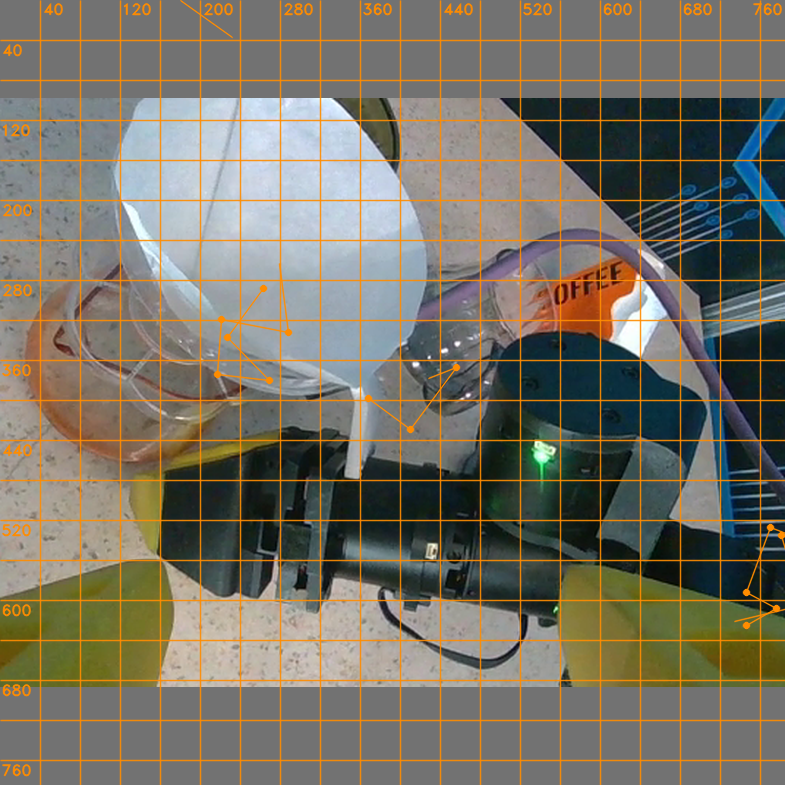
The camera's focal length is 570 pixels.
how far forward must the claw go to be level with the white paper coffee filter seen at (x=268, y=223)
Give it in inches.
4.5 inches
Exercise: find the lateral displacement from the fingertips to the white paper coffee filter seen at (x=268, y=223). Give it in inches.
1.2 inches left
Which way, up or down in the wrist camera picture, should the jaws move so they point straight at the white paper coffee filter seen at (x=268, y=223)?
Up
